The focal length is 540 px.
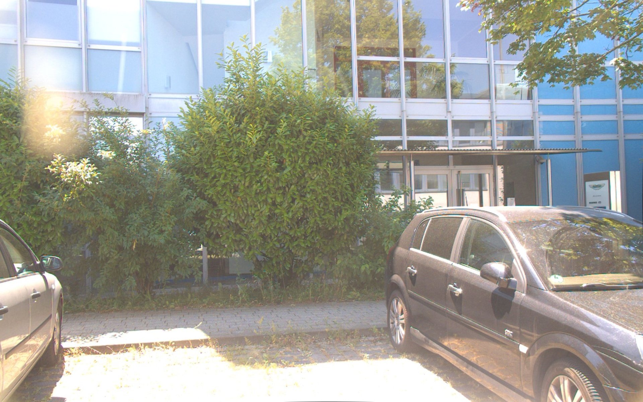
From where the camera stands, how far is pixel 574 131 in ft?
46.4

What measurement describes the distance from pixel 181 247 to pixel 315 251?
2207 mm

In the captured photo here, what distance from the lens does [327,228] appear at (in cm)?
872

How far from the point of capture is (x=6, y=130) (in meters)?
7.40

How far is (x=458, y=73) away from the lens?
1607cm

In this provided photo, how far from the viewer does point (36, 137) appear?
7.58m

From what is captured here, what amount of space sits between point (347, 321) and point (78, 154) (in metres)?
4.60

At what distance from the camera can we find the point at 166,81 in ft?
43.0

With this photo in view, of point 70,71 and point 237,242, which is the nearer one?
point 237,242

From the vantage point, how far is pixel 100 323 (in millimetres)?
6815

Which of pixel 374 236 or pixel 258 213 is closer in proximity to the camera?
pixel 258 213

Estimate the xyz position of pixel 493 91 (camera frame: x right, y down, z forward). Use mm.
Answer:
(4226, -2563, 13706)

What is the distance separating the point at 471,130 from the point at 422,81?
3.71 metres

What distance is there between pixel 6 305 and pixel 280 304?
4984 millimetres

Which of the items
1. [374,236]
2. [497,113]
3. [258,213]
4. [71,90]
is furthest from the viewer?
[497,113]

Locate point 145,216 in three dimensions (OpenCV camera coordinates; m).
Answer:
(-2.56, 0.26, 7.65)

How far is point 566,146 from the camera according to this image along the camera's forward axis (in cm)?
1412

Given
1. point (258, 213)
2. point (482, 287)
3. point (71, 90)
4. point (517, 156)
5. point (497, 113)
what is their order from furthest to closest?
point (517, 156)
point (497, 113)
point (71, 90)
point (258, 213)
point (482, 287)

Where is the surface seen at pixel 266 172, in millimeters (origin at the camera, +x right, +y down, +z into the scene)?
(-902, -357, 8036)

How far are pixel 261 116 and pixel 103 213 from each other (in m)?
2.61

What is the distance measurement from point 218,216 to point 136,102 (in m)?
4.69

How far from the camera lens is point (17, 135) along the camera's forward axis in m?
7.46

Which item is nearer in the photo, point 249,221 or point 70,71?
point 249,221
